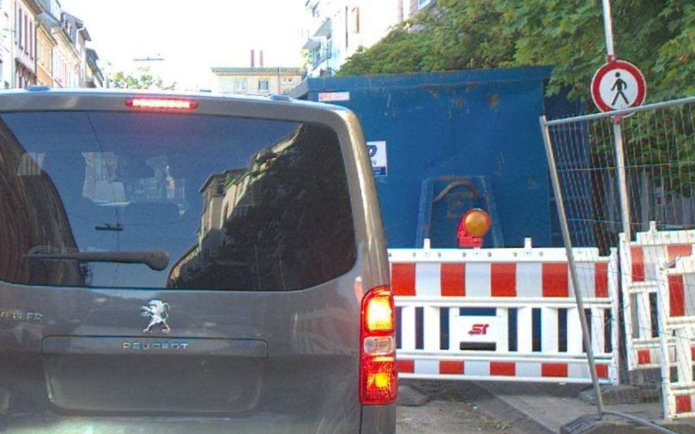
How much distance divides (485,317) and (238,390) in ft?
26.1

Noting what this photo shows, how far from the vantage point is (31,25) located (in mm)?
68156

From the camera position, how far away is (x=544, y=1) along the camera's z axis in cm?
1212

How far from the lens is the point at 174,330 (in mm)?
4712

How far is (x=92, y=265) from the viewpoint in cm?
472

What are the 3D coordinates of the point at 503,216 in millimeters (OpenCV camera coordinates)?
(1394, -8, 12562)

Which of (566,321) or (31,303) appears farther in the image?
(566,321)

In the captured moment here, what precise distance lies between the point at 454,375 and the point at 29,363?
28.3ft

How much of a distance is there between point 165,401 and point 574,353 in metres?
8.88

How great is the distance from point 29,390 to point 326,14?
75.4m

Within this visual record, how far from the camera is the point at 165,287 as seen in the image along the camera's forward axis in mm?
4729

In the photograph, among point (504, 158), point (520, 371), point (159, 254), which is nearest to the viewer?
point (159, 254)

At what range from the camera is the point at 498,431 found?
32.1 ft

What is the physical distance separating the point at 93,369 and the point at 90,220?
50 cm

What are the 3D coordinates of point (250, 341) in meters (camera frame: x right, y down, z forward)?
(-0.34, 0.41, 4.81)

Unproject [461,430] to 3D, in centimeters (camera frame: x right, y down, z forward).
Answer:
(78, 141, 967)

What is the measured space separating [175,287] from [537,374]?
6.41m

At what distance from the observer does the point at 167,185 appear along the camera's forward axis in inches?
189

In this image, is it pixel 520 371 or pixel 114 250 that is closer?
pixel 114 250

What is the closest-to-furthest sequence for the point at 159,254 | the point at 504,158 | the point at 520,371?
the point at 159,254, the point at 520,371, the point at 504,158

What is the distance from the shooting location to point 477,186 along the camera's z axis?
12.2 meters

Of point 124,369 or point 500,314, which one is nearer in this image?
point 124,369

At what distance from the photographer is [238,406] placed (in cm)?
483
